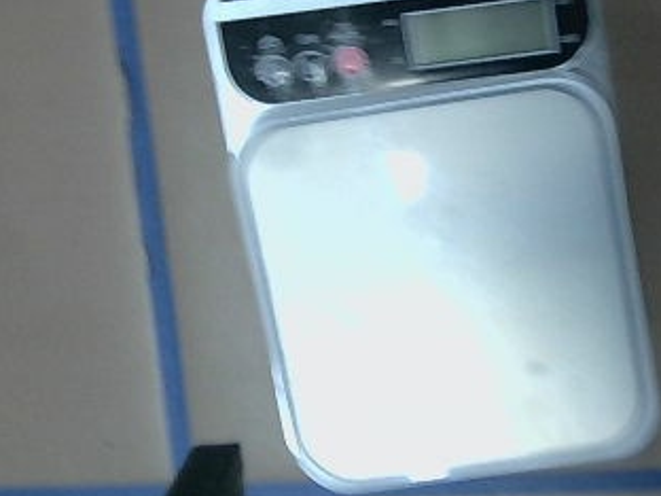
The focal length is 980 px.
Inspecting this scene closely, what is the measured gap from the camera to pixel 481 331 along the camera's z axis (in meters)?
0.374

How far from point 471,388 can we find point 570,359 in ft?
0.130

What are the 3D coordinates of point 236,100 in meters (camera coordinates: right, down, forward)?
(-0.036, -0.056, 0.377)

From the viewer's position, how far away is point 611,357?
0.370 m

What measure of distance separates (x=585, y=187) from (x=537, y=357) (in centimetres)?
6.8

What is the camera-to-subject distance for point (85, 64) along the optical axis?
400 millimetres

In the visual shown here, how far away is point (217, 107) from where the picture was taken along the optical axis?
1.307 feet

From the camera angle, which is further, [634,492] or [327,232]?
[634,492]

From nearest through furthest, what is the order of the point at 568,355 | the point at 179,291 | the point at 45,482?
the point at 568,355, the point at 179,291, the point at 45,482

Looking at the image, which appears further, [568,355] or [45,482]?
[45,482]

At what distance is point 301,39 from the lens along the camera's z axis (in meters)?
0.367

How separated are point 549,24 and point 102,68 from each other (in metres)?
0.178

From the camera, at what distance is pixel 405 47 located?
1.190 ft

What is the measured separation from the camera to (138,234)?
0.417m

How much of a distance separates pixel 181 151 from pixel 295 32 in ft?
0.240

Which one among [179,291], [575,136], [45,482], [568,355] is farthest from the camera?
[45,482]

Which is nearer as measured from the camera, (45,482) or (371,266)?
(371,266)

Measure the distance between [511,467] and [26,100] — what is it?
242 millimetres

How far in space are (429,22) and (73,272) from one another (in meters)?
0.182

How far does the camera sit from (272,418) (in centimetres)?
43.2

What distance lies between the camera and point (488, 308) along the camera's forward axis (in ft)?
1.216

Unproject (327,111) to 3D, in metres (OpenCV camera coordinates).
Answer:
(-0.001, -0.050, 0.360)

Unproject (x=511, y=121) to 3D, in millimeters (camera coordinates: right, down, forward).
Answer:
(66, -46, 351)
